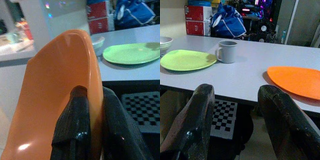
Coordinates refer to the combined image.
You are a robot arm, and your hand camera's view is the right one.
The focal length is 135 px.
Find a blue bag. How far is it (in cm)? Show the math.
Location: (227, 23)
Endpoints: (211, 20), (243, 22)
Apparent size = √((243 − 211)² + (22 − 20)²) = 32 px
Real size ≈ 24.2 cm
Depth = focal length × real size ÷ apparent size = 135 × 24.2 ÷ 32 = 102.1 cm
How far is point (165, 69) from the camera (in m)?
0.48
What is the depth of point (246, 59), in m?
0.59
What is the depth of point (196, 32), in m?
1.02
